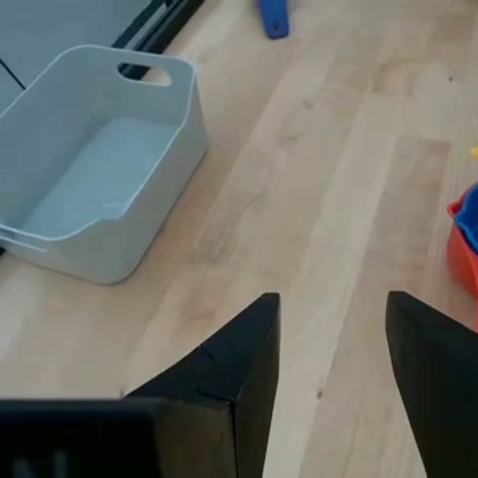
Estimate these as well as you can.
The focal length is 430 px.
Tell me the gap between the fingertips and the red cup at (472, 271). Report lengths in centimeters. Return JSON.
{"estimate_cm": 21.9}
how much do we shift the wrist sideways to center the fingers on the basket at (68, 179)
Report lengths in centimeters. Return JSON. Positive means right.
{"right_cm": -23.2}
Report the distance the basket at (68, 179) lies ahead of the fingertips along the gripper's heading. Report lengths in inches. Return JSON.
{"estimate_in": 12.3}
